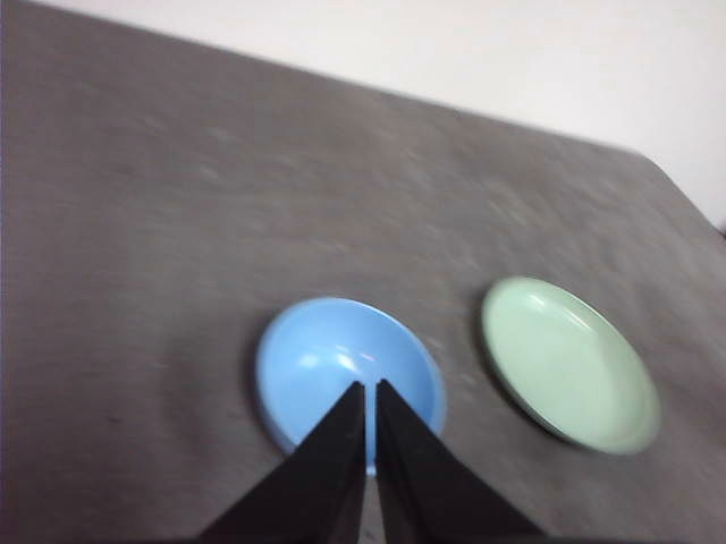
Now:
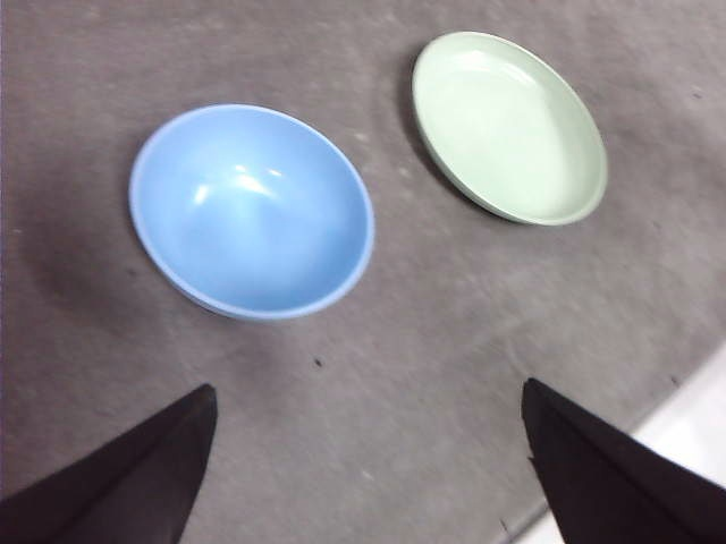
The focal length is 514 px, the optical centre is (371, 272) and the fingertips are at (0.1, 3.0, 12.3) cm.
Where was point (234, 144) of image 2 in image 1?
[344, 330]
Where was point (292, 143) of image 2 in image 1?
[387, 336]
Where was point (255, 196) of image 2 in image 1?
[349, 373]
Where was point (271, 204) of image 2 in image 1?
[360, 382]
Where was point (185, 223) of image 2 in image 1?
[290, 383]
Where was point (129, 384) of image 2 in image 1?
[202, 509]
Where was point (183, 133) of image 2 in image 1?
[309, 313]
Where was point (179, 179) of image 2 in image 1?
[295, 348]
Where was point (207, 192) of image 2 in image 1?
[313, 362]
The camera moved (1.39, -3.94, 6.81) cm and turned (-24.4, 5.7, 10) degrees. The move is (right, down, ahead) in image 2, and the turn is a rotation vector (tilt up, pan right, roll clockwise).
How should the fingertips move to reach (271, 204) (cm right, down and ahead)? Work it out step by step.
Same point in image 1: (360, 382)
Lens distortion: small
Corrected for the turn = (360, 382) rotated by (24.4, -5.7, -10) degrees = (308, 166)
Shift in y = 166 - 204 = -38 px
Pixels from centre = 166 - 272 = -106 px
Depth = (focal length * move down - pixels from centre * move ahead) / shift = (514 * (-3.94) - (-106) * 6.81) / (-38) = (-2025.16 - (-721.86)) / (-38) = -1303.3 / (-38) = 34.3 cm
Right of the camera = (x - centre x) * depth / focal length = (271 - 371) * 34.3 / 514 = -6.7 cm
Down from the camera = (y - centre y) * depth / focal length = (204 - 272) * 34.3 / 514 = -4.5 cm
From the fingertips = (right, down, depth) - fingertips = (-6.7, -4.5, 34.3) - (0.1, 3.0, 12.3) = (-6.8, -7.5, 22.0) cm
Would closing now pinch that exact spot? no
